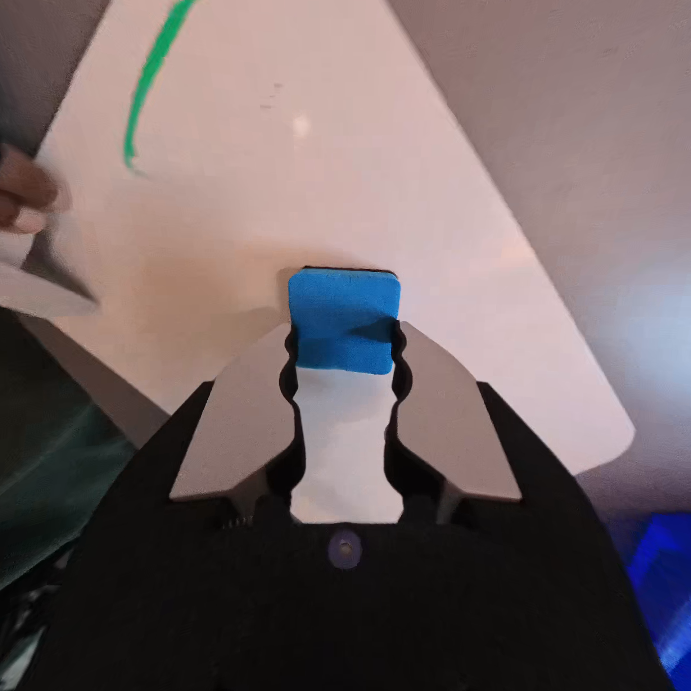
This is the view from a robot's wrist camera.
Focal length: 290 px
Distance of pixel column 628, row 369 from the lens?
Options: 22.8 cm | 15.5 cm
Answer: 15.5 cm
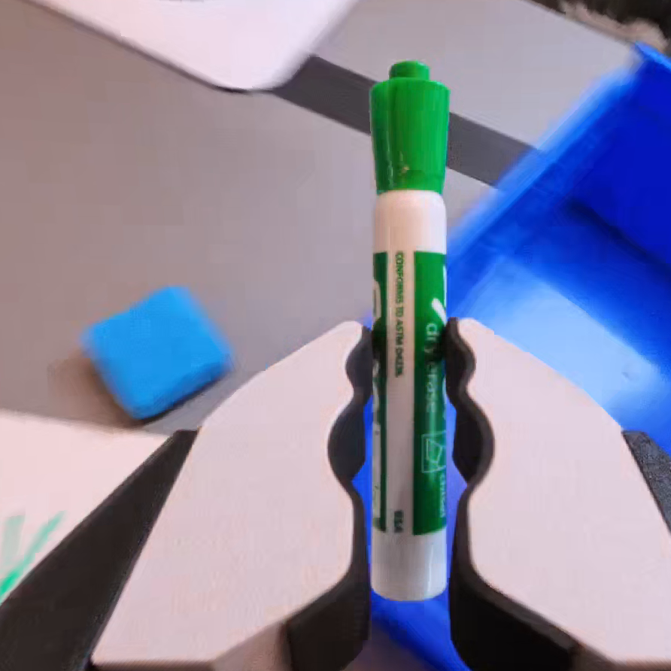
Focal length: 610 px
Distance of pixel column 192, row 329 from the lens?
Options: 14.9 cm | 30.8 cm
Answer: 30.8 cm
